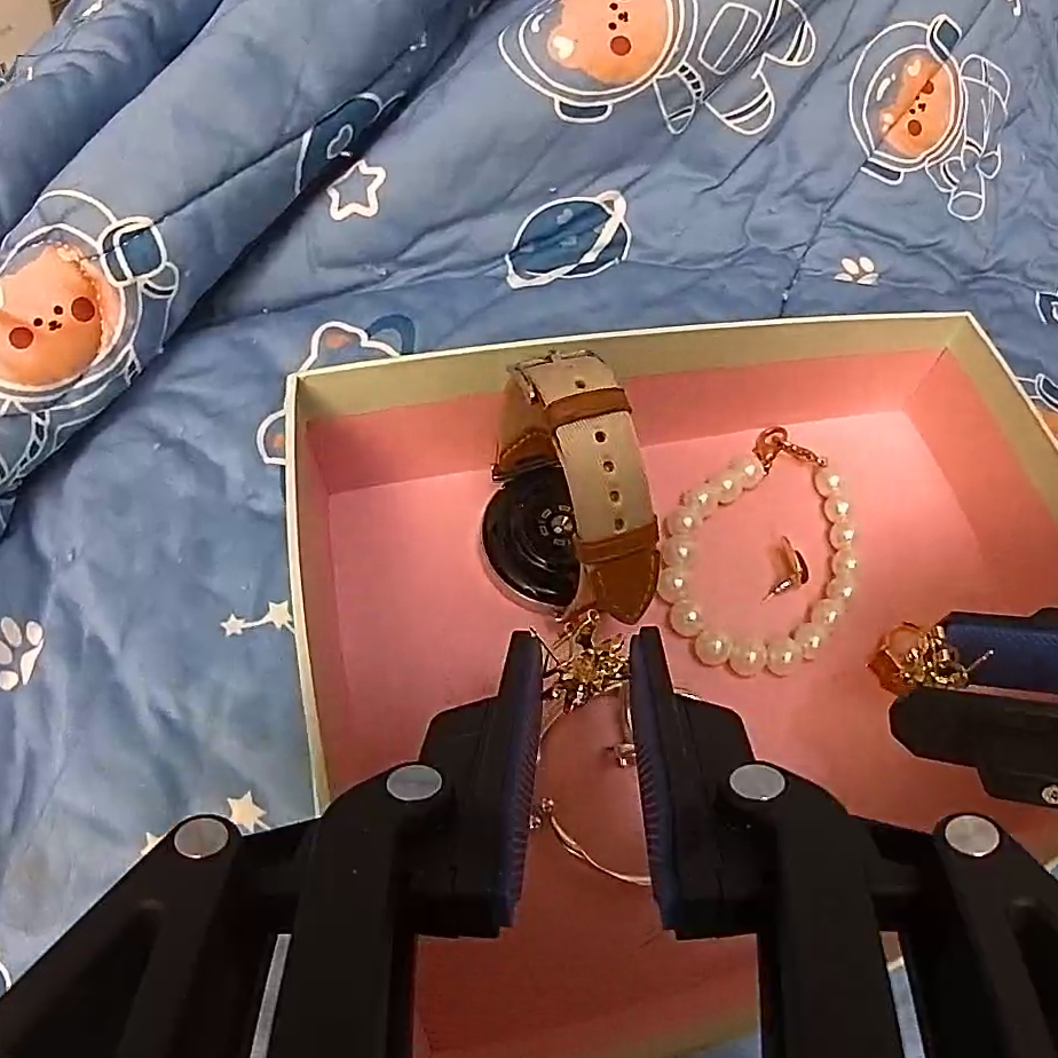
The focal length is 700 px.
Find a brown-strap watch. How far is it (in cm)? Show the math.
Location: (568, 408)
Edges: (543, 358), (603, 612)
Size in the image = sqrt((603 - 543)^2 + (612 - 358)^2) = 261 px
Real size ≈ 5.4 cm
Depth = focal length * real size / size in the image = 700 * 5.4 / 261 = 14.5 cm
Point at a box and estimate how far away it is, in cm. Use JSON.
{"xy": [976, 511], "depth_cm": 20.6}
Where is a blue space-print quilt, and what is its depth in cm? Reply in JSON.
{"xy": [555, 21], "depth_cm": 20.0}
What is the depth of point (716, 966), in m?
0.13
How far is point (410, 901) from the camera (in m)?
0.06
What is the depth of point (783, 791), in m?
0.08
